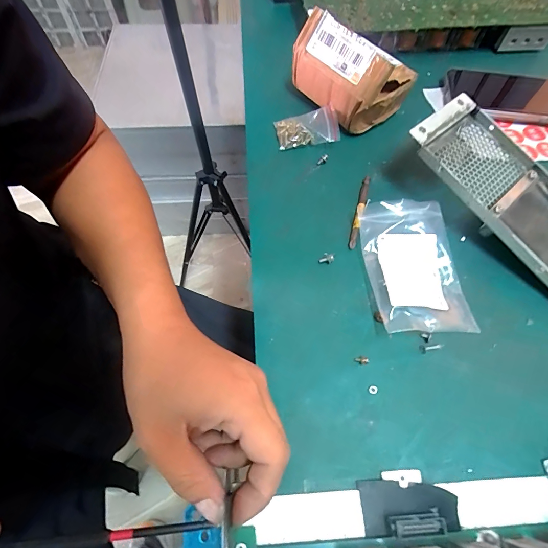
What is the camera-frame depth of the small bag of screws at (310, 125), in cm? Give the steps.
Edge pixels: (276, 136), (338, 122)
Physical size across the line of sight ~ 6.9 cm
Size in pixels = sqrt((338 - 276)**2 + (136 - 122)**2) = 64 px
Focal length ~ 330 px
Depth = focal length * physical size / size in pixels = 330 * 6.9 / 64 = 35.6 cm
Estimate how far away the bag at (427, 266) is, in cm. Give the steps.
Edge pixels: (390, 201), (433, 333)
Physical size across the line of sight ~ 11.6 cm
Size in pixels = sqrt((433 - 390)**2 + (333 - 201)**2) = 139 px
Depth = focal length * physical size / size in pixels = 330 * 11.6 / 139 = 27.5 cm
